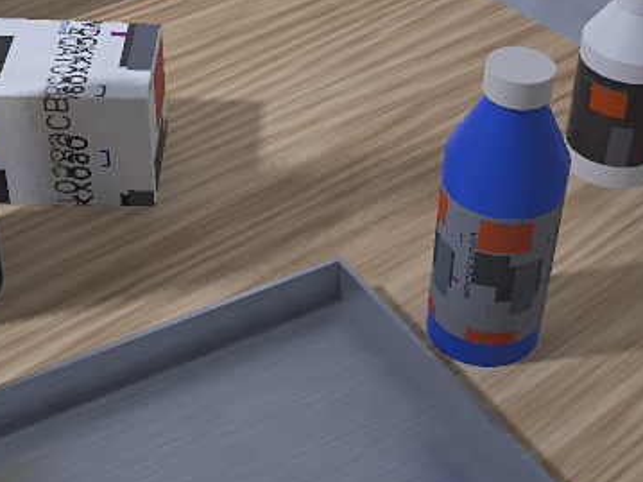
Prompt: What depth does the camera see the spot at (620, 54) at?
Response: approximately 655 mm

Prompt: Find the distance between the spot at (554, 54) and the camera.
Response: approximately 821 mm

Prompt: What's the depth of the bottle at (498, 215) in this frame?
Response: approximately 534 mm

Prompt: How far away from the viewer does the spot at (126, 185) sit?
Response: approximately 672 mm

